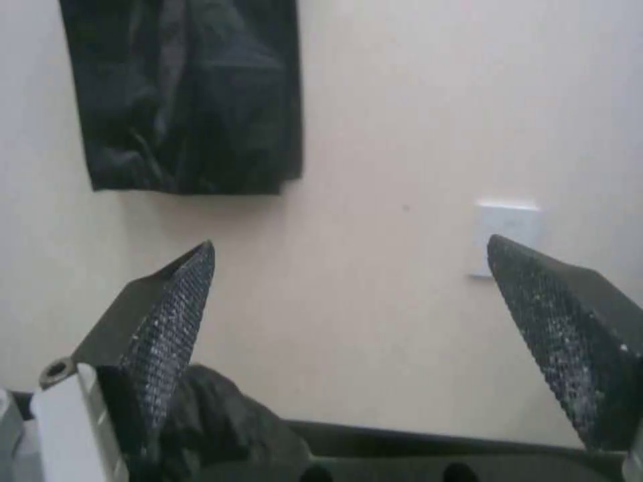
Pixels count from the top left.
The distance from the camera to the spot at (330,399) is 25 in.
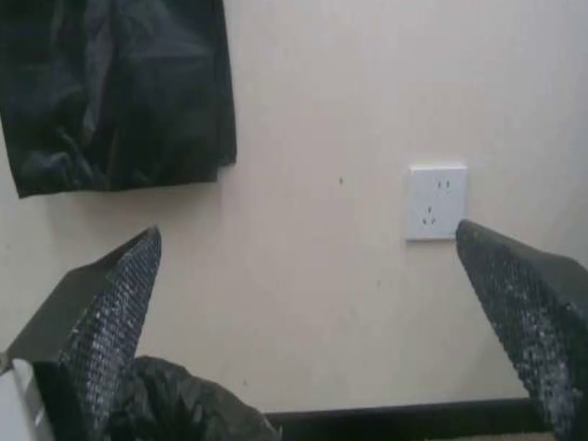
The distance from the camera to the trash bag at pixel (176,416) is 14 in.
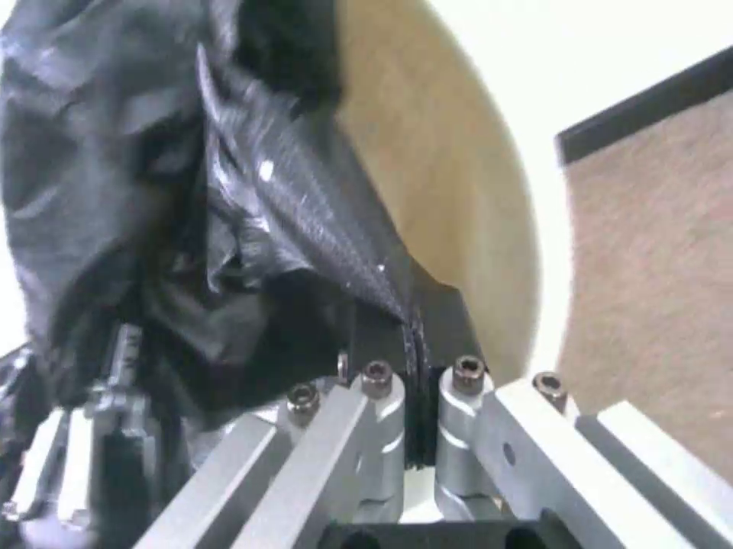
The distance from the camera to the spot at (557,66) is 19 in.
